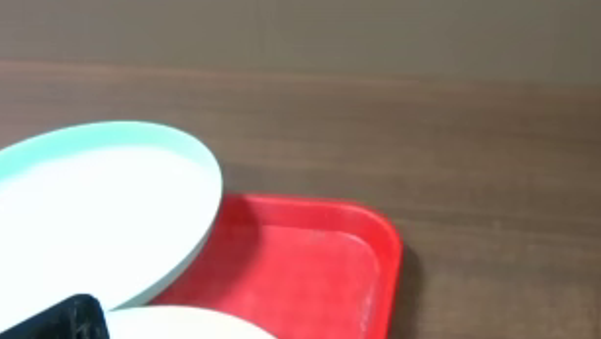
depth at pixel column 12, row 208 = 0.456m
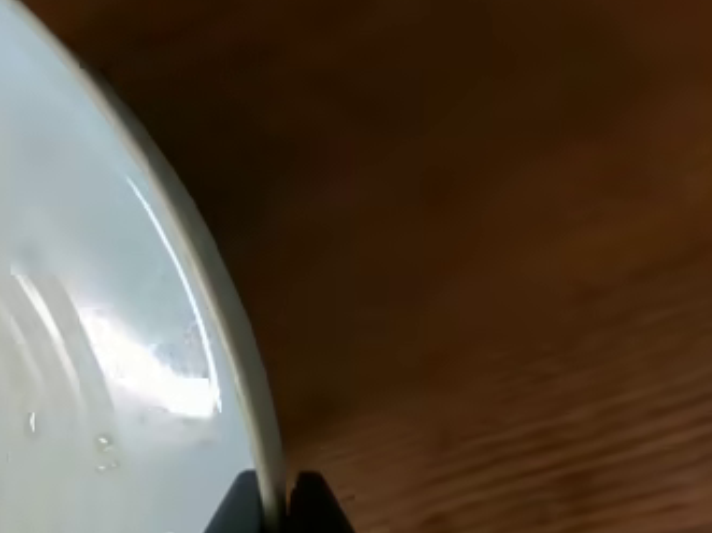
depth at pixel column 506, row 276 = 0.151m
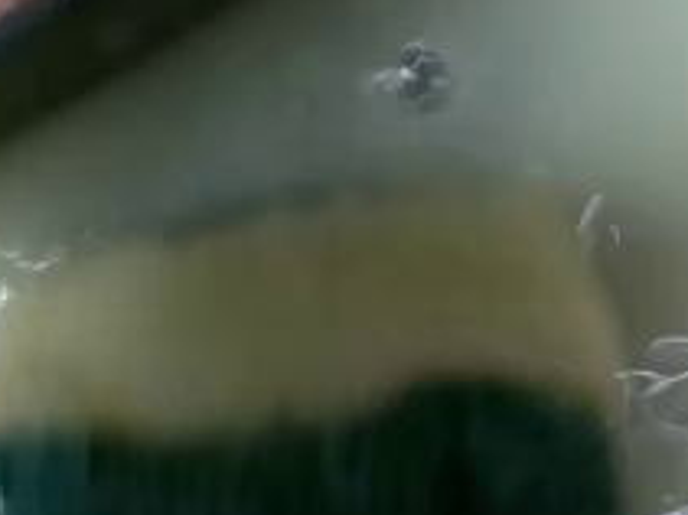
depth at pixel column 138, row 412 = 0.083m
